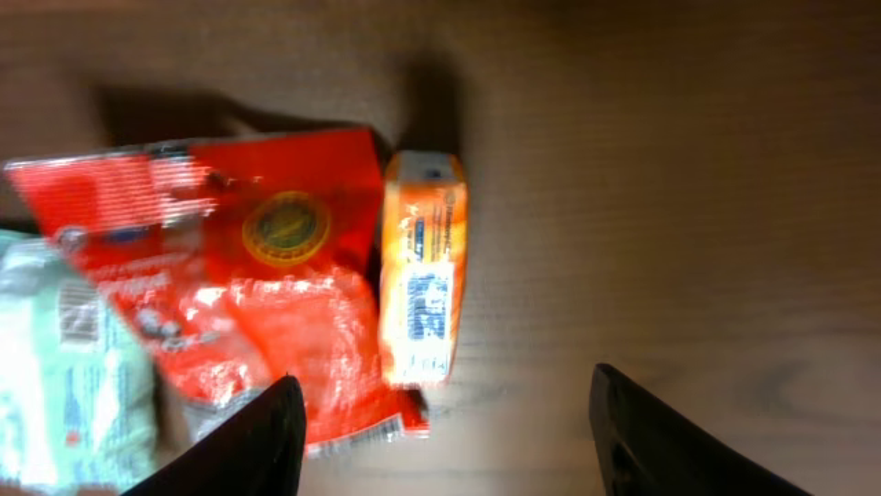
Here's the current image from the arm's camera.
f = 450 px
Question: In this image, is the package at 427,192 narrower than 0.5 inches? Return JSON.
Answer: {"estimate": false}

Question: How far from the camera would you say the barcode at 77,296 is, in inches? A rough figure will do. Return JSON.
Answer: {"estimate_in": 7}

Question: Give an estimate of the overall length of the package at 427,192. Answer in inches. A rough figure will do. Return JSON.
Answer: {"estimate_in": 3}

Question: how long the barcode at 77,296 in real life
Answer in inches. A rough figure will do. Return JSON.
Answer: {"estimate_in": 1}

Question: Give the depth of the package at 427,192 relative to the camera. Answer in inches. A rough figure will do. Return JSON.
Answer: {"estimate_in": 5}

